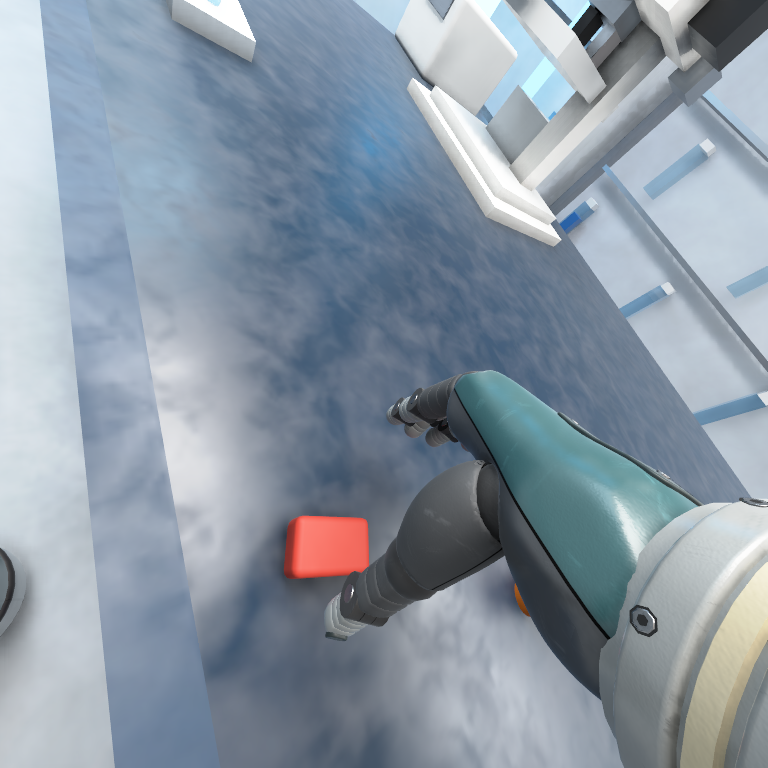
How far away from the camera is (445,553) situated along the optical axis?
0.10 metres

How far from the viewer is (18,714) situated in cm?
55.8

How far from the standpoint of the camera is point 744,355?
1692 millimetres

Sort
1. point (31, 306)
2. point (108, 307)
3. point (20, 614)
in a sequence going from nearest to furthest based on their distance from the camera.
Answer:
point (108, 307)
point (20, 614)
point (31, 306)

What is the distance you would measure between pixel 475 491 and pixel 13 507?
100.6 cm

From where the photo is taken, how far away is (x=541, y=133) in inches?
33.70

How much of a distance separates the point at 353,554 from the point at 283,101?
1.990 ft

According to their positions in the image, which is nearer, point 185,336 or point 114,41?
point 185,336

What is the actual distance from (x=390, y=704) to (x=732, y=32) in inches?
42.06

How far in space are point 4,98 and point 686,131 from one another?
3.06 m

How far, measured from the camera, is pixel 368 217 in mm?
455

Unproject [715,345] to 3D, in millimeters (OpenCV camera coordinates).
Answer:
(1839, -214, 1768)

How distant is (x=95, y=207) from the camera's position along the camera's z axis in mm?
237

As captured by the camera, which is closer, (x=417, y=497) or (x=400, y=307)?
(x=417, y=497)

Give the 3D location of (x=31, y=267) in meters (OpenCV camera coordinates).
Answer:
(-0.971, -0.321, 0.878)

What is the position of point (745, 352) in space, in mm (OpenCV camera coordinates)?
(1914, -167, 1688)

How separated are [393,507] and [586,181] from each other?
319.5 centimetres

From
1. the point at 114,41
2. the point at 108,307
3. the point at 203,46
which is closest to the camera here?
the point at 108,307

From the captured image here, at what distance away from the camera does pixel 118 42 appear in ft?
1.09

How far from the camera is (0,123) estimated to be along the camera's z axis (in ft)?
3.32

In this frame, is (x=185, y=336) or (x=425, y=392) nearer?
(x=425, y=392)

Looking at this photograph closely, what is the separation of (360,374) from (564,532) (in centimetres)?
25.1

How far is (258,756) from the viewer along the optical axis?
0.509 feet
